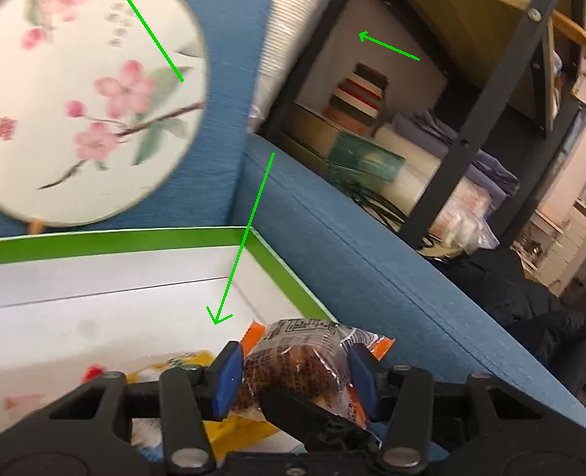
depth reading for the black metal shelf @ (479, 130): 13.1 inches
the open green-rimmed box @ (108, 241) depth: 10.3 inches
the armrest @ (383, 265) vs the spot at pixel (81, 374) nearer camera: the spot at pixel (81, 374)
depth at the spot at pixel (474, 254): 24.4 inches
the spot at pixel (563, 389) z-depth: 9.6 inches
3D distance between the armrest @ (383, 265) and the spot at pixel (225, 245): 6.1 inches
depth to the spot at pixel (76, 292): 10.4 inches
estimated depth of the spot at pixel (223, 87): 12.8 inches
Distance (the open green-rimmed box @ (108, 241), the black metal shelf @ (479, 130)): 14.6 inches
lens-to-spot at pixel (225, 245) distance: 14.0 inches
